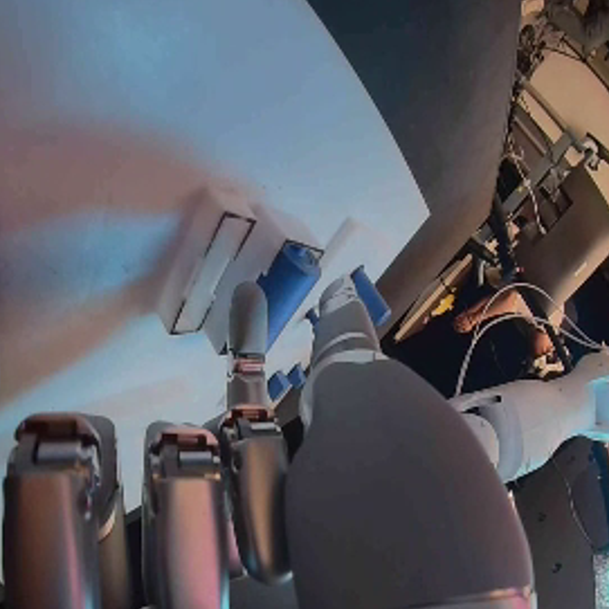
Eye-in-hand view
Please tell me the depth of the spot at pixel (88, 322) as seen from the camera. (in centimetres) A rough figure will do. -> 10 centimetres.
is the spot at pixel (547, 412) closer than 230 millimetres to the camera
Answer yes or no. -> No.
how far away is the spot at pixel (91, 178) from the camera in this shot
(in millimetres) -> 76 millimetres.
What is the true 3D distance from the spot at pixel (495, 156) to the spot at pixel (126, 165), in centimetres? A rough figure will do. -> 43 centimetres.
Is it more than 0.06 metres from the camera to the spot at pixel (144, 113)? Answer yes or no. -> Yes.
